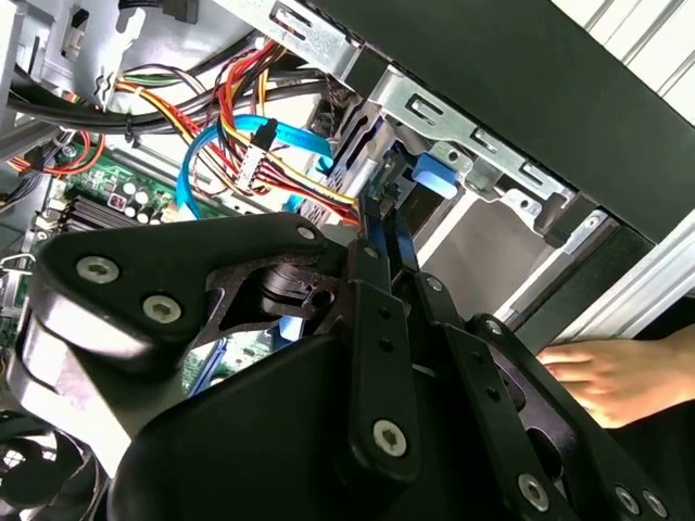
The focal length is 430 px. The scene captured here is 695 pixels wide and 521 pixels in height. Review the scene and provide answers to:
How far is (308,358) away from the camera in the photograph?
0.271 ft

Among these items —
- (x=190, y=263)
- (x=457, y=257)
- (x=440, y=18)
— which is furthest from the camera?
(x=457, y=257)

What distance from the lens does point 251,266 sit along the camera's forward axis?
9.7 centimetres

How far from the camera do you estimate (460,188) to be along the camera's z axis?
16.6 centimetres

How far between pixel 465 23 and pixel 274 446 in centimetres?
11.6

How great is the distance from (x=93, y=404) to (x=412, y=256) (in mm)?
98

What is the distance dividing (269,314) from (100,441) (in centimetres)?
4.7

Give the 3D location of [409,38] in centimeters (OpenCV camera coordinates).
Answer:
(1.8, -6.1, 11.9)

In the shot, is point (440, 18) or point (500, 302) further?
point (500, 302)

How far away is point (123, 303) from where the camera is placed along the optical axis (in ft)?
0.222

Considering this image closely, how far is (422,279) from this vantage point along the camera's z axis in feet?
0.421

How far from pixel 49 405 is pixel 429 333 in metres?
0.080

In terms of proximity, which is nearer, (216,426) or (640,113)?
(216,426)

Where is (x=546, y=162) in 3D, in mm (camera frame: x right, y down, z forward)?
(66, -32, 140)

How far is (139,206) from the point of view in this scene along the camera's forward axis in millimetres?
301

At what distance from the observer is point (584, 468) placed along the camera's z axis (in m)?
0.086

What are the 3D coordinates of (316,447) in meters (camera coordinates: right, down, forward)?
(-0.005, 0.030, 0.067)

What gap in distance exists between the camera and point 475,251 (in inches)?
9.93

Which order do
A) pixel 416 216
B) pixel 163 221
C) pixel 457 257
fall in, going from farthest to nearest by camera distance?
pixel 163 221
pixel 457 257
pixel 416 216

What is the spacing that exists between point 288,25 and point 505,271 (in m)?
0.155

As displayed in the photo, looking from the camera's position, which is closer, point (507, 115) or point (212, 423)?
point (212, 423)

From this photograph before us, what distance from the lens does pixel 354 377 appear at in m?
0.073
